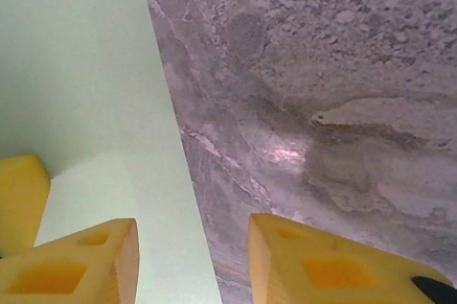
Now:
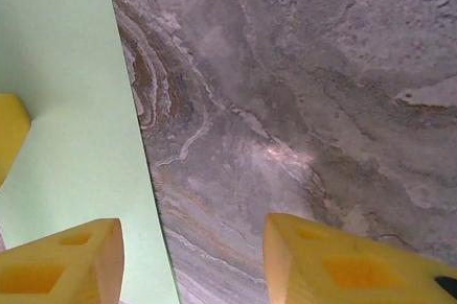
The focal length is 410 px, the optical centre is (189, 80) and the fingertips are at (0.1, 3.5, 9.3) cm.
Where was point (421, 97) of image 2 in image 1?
[330, 118]
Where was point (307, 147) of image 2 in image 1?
[252, 164]
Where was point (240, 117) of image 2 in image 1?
[196, 140]
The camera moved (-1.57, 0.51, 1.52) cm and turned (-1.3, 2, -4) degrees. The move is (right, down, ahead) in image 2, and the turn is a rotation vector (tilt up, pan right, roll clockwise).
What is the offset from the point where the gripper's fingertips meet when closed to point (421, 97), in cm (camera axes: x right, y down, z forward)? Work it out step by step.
Match in image 1: (330, 118)
Lens distortion: small
Corrected for the turn = (330, 118) rotated by (1.3, -2, 4) degrees = (311, 117)
Disparity in x = 311 − 421 = -110 px
Pixels from centre = 311 − 189 = 122 px
Depth = (focal length × move right − pixels from centre × move ahead) / disparity = (410 × (-1.57) − 122 × 1.52) / (-110) = (-643.7 − 185.44) / (-110) = -829.14 / (-110) = 7.5 cm
Right of the camera = (x − centre x) × depth / focal length = (421 − 189) × 7.5 / 410 = 4.2 cm
Down from the camera = (y − centre y) × depth / focal length = (97 − 80) × 7.5 / 410 = 0.3 cm
Offset = (right, down, depth) − fingertips = (4.2, 0.3, 7.5) − (0.1, 3.5, 9.3) = (4.1, -3.2, -1.8) cm
Would closing now pinch that exact spot? no
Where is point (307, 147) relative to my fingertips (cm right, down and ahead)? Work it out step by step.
Match in image 1: (252, 164)
Lens distortion: small
Corrected for the turn = (252, 164) rotated by (1.3, -2, 4) degrees = (232, 158)
Disparity in x = 232 − 307 = -75 px
Pixels from centre = 232 − 189 = 43 px
Depth = (focal length × move right − pixels from centre × move ahead) / disparity = (410 × (-1.57) − 43 × 1.52) / (-75) = (-643.7 − 65.36) / (-75) = -709.06 / (-75) = 9.5 cm
Right of the camera = (x − centre x) × depth / focal length = (307 − 189) × 9.5 / 410 = 2.7 cm
Down from the camera = (y − centre y) × depth / focal length = (147 − 80) × 9.5 / 410 = 1.6 cm
Offset = (right, down, depth) − fingertips = (2.7, 1.6, 9.5) − (0.1, 3.5, 9.3) = (2.6, -1.9, 0.2) cm
Would closing now pinch that exact spot? maybe
